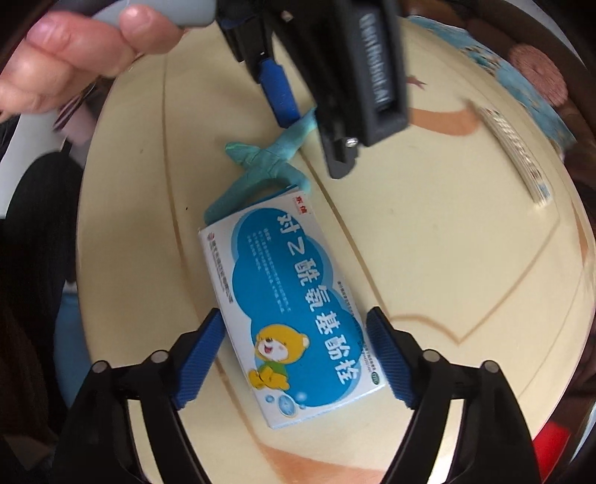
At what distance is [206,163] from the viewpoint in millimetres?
144

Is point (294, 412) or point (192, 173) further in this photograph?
point (192, 173)

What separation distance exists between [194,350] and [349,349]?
6.3 cm

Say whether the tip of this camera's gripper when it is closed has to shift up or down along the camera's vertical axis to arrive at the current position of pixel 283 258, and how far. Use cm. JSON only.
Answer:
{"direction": "up", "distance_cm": 3.4}

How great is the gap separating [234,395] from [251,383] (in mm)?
27

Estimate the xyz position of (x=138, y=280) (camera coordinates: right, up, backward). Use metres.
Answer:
(-0.099, -0.018, -0.120)

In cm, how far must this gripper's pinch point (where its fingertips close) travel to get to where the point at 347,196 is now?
7.7

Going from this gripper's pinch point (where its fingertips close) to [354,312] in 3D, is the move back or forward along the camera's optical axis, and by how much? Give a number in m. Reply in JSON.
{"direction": "back", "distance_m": 0.036}

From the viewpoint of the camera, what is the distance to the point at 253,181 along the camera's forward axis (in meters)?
0.124

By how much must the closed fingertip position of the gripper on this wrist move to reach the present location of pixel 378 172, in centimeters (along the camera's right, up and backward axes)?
(5.5, 9.0, -1.2)

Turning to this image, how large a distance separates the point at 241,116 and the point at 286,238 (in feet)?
0.405

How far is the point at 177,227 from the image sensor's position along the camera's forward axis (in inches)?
5.10

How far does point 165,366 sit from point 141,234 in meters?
0.100

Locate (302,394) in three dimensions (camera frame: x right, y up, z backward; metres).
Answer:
(0.003, -0.061, -0.084)

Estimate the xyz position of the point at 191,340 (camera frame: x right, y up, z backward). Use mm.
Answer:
(-42, -36, -81)

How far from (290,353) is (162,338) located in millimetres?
78

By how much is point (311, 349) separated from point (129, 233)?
13.9cm

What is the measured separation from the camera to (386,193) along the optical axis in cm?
13.7

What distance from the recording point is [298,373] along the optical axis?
0.087 metres

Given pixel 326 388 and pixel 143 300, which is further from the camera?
pixel 143 300

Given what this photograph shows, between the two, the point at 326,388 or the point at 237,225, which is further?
the point at 237,225

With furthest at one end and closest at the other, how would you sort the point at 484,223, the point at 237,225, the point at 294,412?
the point at 484,223 > the point at 237,225 > the point at 294,412

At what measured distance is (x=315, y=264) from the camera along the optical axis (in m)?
0.099

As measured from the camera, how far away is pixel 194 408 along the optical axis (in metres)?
0.098

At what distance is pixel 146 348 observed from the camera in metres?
0.107

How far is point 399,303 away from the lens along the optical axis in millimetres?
116

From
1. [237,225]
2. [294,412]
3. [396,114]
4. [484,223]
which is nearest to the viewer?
[396,114]
